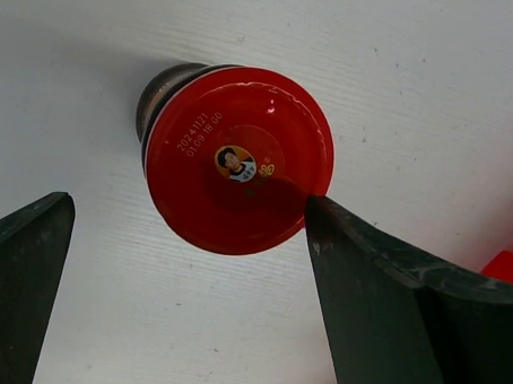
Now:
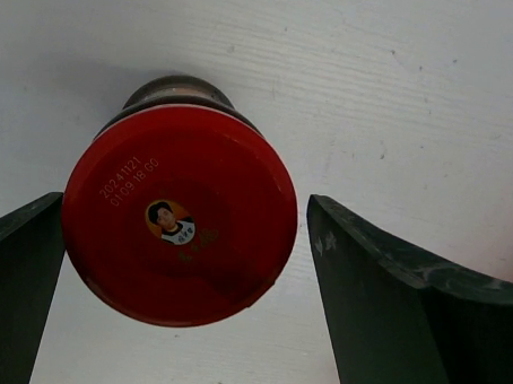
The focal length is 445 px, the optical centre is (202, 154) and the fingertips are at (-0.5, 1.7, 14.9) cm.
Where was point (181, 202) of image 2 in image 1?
[244, 146]
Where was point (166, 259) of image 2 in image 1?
[231, 192]
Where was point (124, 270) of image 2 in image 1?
[197, 204]
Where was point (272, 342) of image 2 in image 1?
[266, 309]
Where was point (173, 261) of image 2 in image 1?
[237, 196]
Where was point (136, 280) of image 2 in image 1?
[205, 212]
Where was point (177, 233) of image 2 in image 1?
[242, 172]
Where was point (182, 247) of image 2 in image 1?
[246, 184]
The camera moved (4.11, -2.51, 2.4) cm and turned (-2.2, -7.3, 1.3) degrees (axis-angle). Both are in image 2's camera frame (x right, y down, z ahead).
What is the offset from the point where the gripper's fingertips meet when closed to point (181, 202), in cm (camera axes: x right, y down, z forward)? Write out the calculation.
In image 1: (244, 146)
Lens distortion: small
With the camera's turn undone = (244, 146) rotated by (2.2, 7.3, -1.3) degrees = (302, 127)
Shift in x = 302 - 181 = 121 px
Pixels from centre = 302 - 202 = 100 px
Depth = (focal length * move right - pixels from centre * move ahead) / shift = (445 * 4.11 - 100 * 2.4) / 121 = (1828.95 - 240) / 121 = 1588.95 / 121 = 13.1 cm
Right of the camera = (x - centre x) * depth / focal length = (181 - 202) * 13.1 / 445 = -0.6 cm
Down from the camera = (y - centre y) * depth / focal length = (202 - 154) * 13.1 / 445 = 1.4 cm
From the fingertips = (right, down, depth) - fingertips = (-0.6, 1.4, 13.1) - (-0.5, 1.7, 14.9) = (-0.1, -0.3, -1.8) cm
Between the fingers? maybe
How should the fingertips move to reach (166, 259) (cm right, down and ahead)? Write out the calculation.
In image 1: (231, 192)
Lens distortion: small
With the camera's turn undone = (231, 192) rotated by (2.2, 7.3, -1.3) degrees = (289, 174)
Shift in x = 289 - 166 = 123 px
Pixels from centre = 289 - 202 = 87 px
Depth = (focal length * move right - pixels from centre * move ahead) / shift = (445 * 4.11 - 87 * 2.4) / 123 = (1828.95 - 208.8) / 123 = 1620.15 / 123 = 13.2 cm
Right of the camera = (x - centre x) * depth / focal length = (166 - 202) * 13.2 / 445 = -1.1 cm
Down from the camera = (y - centre y) * depth / focal length = (259 - 154) * 13.2 / 445 = 3.1 cm
From the fingertips = (right, down, depth) - fingertips = (-1.1, 3.1, 13.2) - (-0.5, 1.7, 14.9) = (-0.6, 1.4, -1.7) cm
Between the fingers? yes
